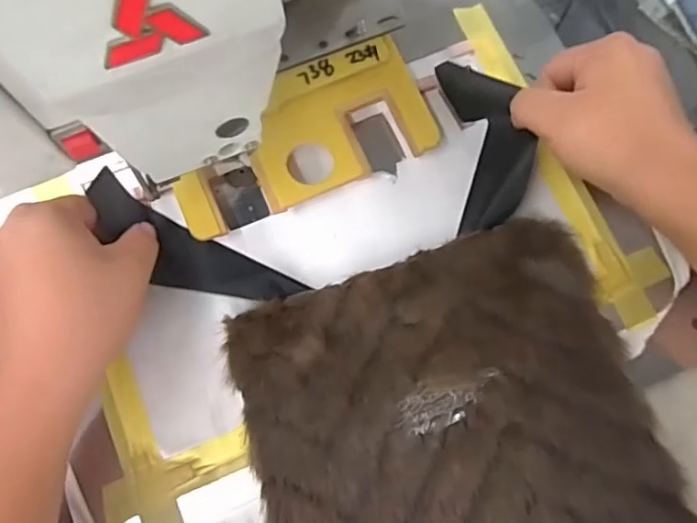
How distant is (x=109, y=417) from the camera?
0.354m

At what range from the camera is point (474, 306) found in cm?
35.6

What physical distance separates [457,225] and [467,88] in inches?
4.18

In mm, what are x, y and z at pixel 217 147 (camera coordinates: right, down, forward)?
(-71, -62, 304)

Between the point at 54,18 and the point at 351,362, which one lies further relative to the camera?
the point at 351,362

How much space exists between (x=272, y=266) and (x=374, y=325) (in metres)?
0.082

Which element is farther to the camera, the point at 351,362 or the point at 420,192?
the point at 420,192

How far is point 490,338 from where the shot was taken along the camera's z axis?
0.357 meters

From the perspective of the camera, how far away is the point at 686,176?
0.296 metres

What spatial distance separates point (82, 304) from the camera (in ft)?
0.947

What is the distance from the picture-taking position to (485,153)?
1.332 ft

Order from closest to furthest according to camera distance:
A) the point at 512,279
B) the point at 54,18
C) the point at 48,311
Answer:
the point at 54,18
the point at 48,311
the point at 512,279

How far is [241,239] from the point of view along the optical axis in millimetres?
387

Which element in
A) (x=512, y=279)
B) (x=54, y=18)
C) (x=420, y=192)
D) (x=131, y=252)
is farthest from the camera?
(x=420, y=192)

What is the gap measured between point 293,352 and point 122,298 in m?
0.103

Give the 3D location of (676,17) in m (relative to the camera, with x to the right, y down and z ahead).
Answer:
(0.257, -0.191, 0.441)

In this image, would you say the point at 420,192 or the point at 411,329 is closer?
the point at 411,329

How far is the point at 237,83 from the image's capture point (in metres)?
0.259

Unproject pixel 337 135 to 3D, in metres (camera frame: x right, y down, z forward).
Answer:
(-0.007, -0.087, 0.390)

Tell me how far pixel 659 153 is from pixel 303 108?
223 millimetres

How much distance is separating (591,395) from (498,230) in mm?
118

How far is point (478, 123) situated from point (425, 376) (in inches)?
7.44

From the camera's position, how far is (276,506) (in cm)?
32.9
